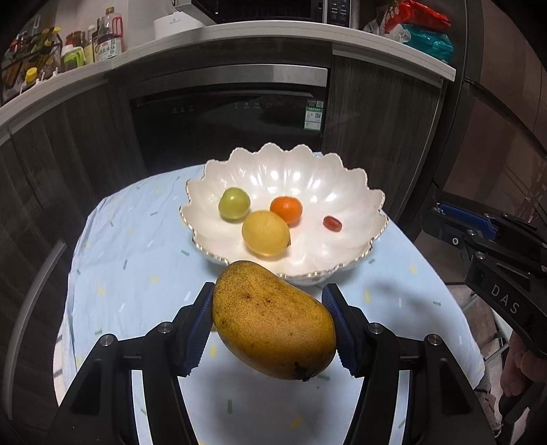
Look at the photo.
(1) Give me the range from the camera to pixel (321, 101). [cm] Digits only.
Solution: 46.4
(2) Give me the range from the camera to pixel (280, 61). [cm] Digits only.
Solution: 40.6
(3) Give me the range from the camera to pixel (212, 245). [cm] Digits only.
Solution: 25.0
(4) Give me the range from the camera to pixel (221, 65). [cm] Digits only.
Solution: 42.1
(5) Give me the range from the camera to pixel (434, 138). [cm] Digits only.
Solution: 45.6
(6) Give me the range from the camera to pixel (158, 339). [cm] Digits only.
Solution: 6.2
